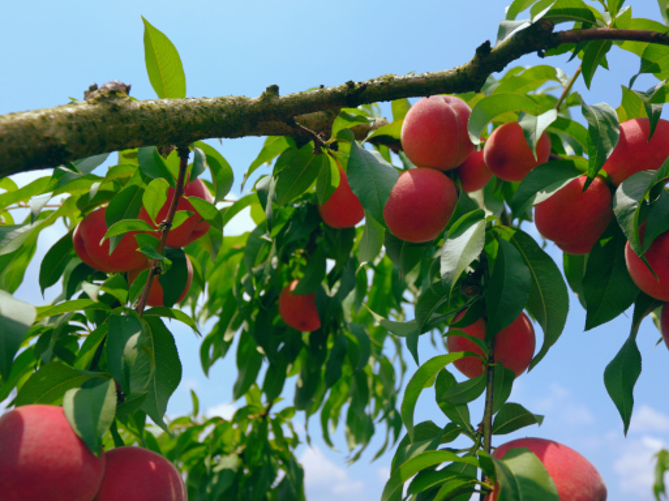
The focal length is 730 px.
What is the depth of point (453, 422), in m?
0.574
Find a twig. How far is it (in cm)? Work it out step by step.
Pixel: (166, 228)
Edges: (140, 313), (189, 149)
Size in pixels = √((189 - 140)² + (313 - 149)²) = 171 px
Physical size ≈ 13.9 cm
Distance from the camera = focal length · physical size / size in pixels = 730 · 13.9 / 171 = 59.3 cm
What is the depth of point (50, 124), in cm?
49.3
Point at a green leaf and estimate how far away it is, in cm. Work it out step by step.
Pixel: (543, 291)
Edges: (527, 234), (552, 346)
Size in pixels = √((552 - 527)² + (346 - 234)²) = 115 px
Physical size ≈ 9.5 cm
Distance from the camera = focal length · physical size / size in pixels = 730 · 9.5 / 115 = 60.3 cm
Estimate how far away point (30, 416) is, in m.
0.436
